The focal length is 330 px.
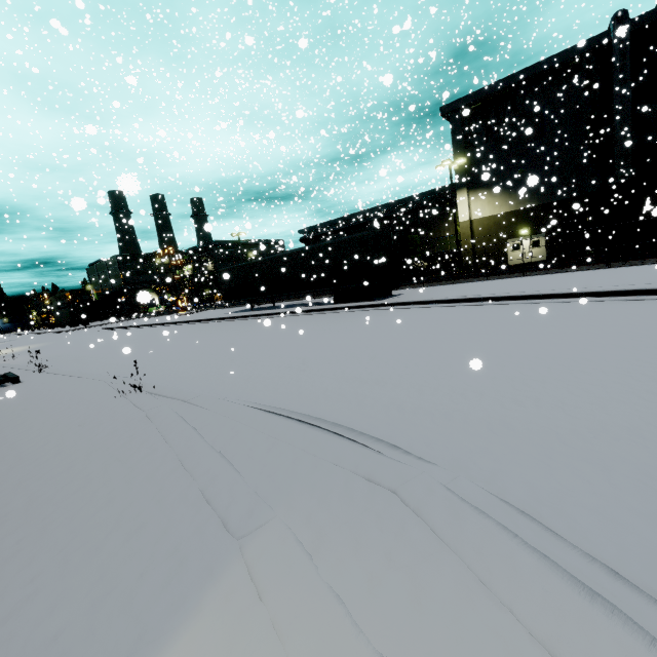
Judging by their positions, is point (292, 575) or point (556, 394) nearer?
point (292, 575)

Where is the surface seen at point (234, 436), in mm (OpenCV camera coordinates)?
(-1092, 1260, 3820)

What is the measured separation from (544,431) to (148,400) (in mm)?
5884

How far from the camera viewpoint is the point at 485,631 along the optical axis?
145 cm

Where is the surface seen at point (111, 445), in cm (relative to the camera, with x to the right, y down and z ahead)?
(-273, 146, 413)

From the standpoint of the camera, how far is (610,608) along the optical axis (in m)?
1.45

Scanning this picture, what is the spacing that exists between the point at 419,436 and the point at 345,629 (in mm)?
2335

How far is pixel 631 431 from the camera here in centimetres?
314

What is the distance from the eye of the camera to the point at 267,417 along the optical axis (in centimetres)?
411

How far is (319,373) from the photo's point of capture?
6789 mm

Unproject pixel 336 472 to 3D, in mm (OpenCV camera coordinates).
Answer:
(65, 1222, 2783)

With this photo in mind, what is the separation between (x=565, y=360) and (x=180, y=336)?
17.8 metres

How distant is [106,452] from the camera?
3945mm

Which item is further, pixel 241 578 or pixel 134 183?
pixel 134 183

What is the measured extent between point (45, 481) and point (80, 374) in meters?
7.55

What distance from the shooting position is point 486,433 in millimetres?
3506

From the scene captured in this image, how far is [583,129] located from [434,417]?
110 feet

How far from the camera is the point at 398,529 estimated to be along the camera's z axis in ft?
6.84

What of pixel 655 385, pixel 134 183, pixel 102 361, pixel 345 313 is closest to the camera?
pixel 134 183

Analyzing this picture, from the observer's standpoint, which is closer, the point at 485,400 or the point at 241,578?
the point at 241,578

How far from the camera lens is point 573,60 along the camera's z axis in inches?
990

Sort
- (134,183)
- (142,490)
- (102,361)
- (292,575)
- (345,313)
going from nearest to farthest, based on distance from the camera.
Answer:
(292,575), (134,183), (142,490), (102,361), (345,313)

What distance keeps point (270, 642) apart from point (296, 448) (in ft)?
5.88
